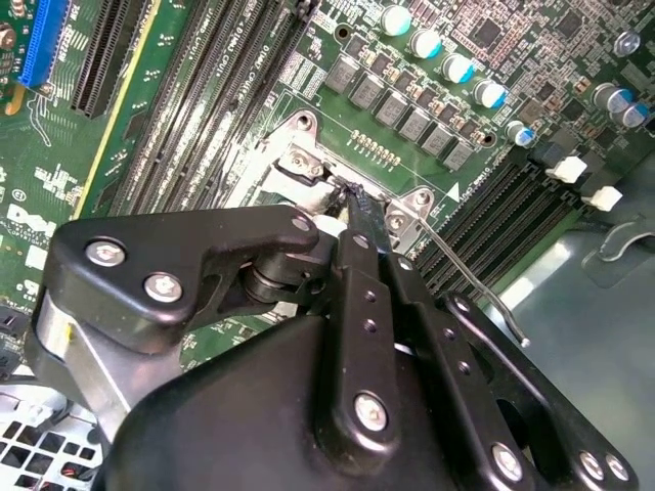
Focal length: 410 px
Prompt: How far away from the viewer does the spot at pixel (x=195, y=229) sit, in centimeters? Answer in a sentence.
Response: The spot at pixel (x=195, y=229) is at a depth of 9.1 centimeters.

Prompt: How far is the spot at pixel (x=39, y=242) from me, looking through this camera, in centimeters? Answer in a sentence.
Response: Relative to the camera, the spot at pixel (x=39, y=242) sits at a depth of 17.6 centimeters.

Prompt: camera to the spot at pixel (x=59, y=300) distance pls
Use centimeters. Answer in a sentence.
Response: The camera sees the spot at pixel (x=59, y=300) at a depth of 7.0 centimeters.

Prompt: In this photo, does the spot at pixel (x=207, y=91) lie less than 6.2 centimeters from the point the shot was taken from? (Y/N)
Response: N

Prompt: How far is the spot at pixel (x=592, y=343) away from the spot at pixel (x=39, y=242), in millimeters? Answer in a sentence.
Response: The spot at pixel (x=592, y=343) and the spot at pixel (x=39, y=242) sit about 229 millimeters from each other.

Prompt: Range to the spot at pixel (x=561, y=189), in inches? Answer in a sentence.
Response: Seen from the camera, the spot at pixel (x=561, y=189) lies at a depth of 5.8 inches.

